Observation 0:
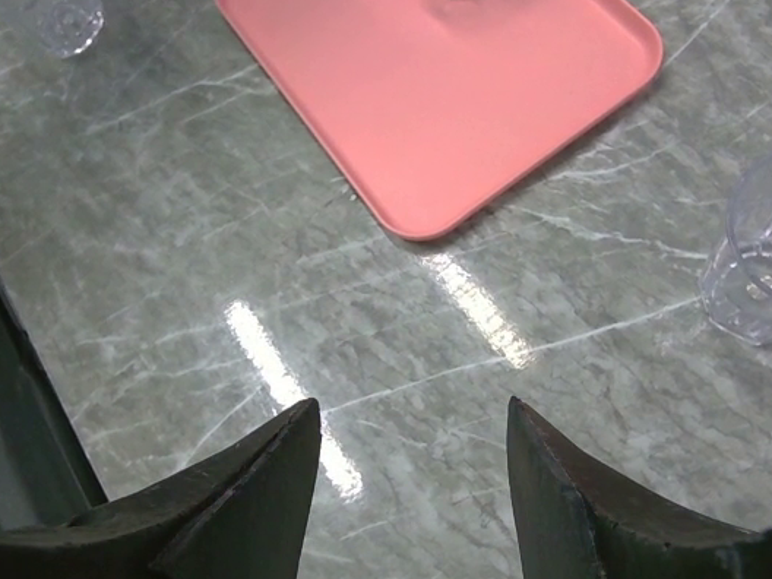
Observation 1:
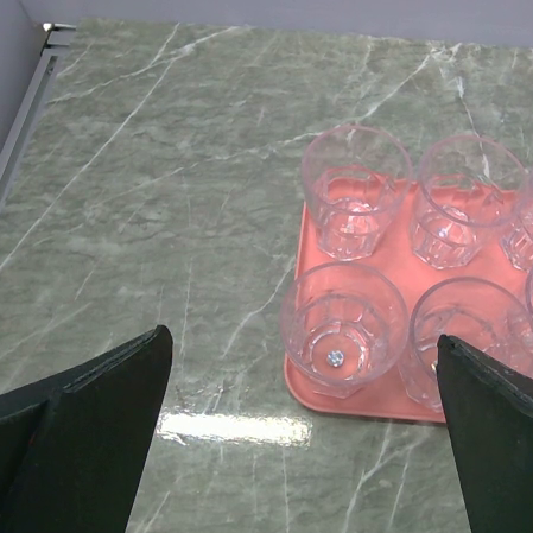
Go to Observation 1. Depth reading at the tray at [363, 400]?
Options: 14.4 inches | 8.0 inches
14.4 inches
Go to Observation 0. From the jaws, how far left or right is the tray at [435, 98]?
Right 0.2 inches.
